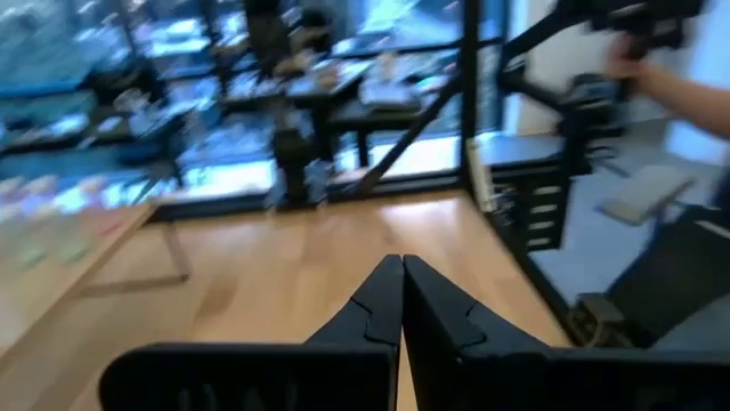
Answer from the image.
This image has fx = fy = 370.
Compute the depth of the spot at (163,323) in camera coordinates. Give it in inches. 20.3 inches
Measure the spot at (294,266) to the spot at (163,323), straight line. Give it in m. 0.201 meters
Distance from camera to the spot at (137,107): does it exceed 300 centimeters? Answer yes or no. No
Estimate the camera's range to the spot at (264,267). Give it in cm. 60.8 centimeters
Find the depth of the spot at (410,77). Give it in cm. 164.2 centimeters
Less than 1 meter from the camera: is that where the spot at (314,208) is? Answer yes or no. Yes
